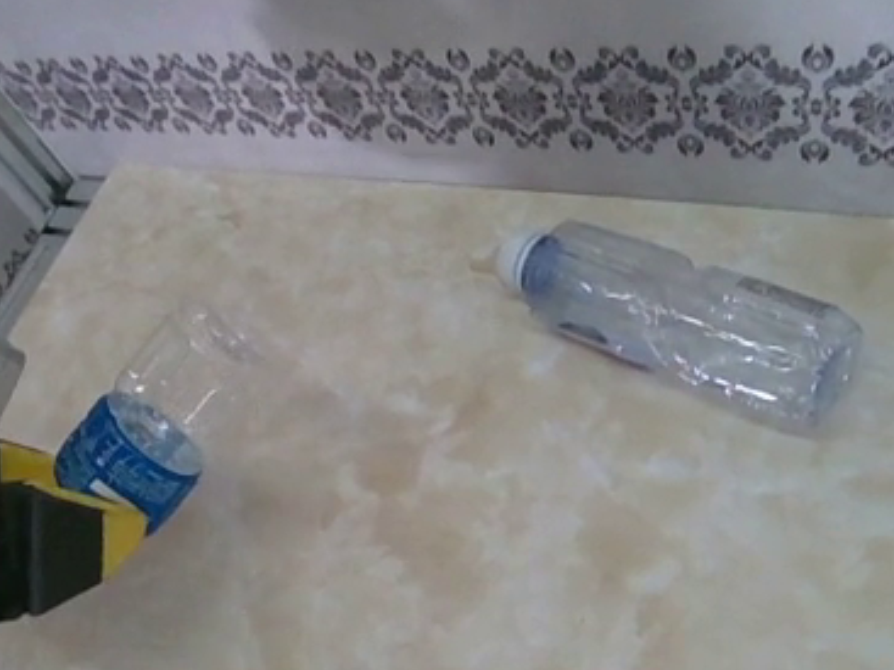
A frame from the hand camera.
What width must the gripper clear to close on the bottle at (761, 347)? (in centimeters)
5.4 centimeters
